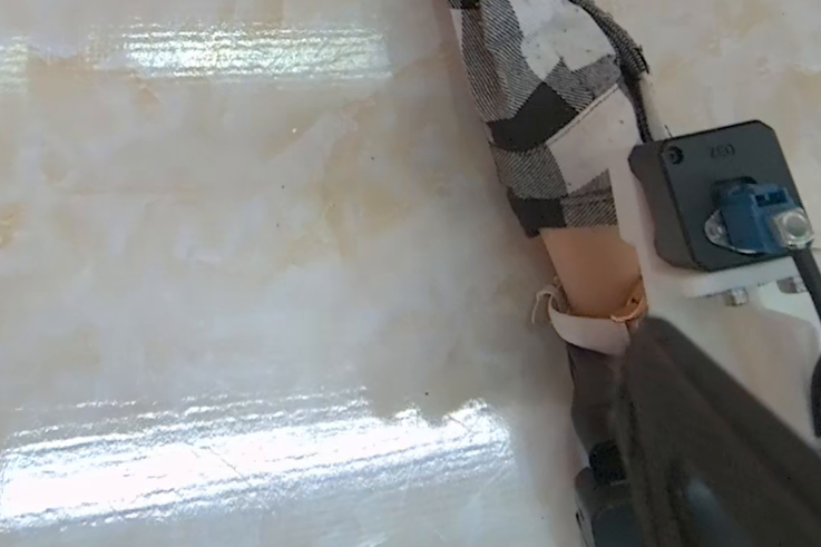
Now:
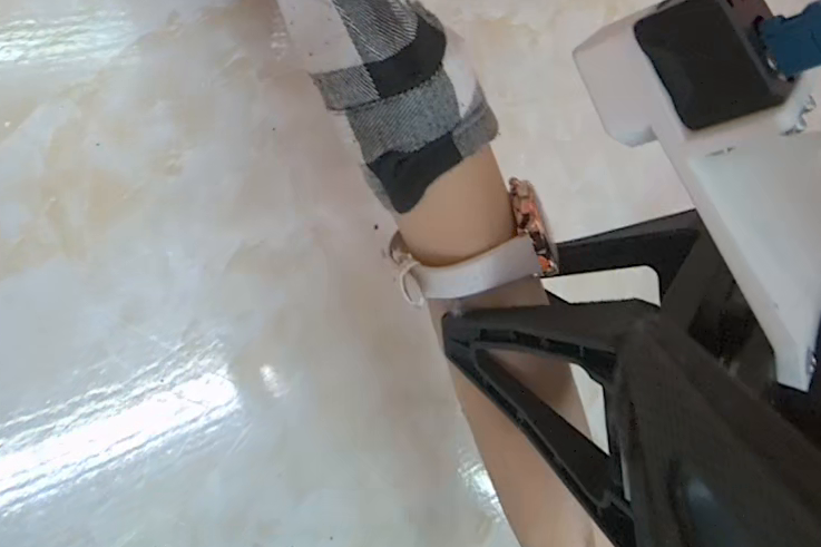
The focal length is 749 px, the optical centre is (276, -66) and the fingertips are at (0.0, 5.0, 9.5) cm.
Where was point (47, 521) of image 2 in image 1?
[319, 496]
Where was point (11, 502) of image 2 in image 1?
[289, 470]
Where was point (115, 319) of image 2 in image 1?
[385, 324]
